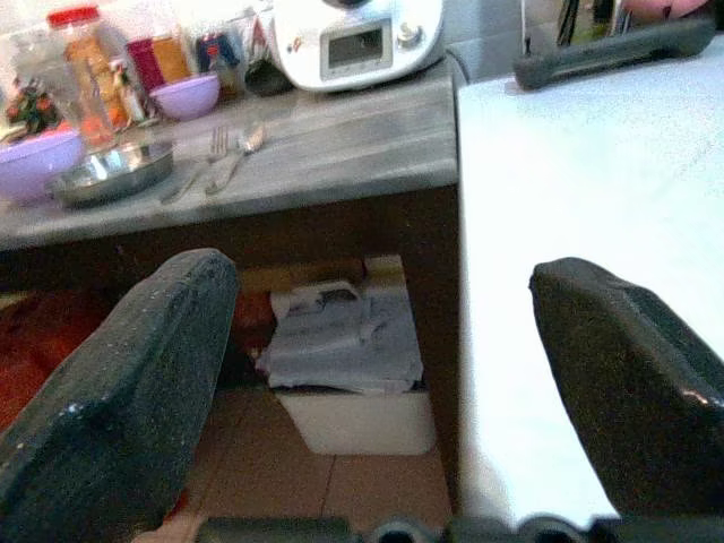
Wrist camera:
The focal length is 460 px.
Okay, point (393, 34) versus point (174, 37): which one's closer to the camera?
point (393, 34)
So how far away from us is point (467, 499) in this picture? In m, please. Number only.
0.140
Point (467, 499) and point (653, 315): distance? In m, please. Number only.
0.095
